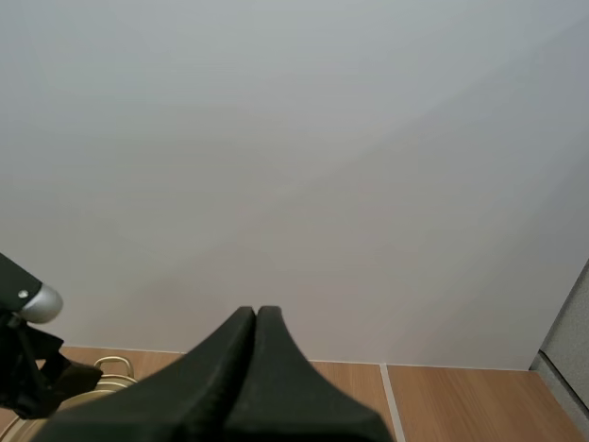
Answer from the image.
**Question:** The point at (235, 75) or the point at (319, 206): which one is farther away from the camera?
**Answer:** The point at (319, 206)

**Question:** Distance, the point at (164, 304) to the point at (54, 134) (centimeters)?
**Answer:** Roughly 28.7 centimeters

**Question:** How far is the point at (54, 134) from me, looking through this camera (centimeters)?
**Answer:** Roughly 45.7 centimeters

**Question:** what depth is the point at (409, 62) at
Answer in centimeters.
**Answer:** Roughly 40.4 centimeters

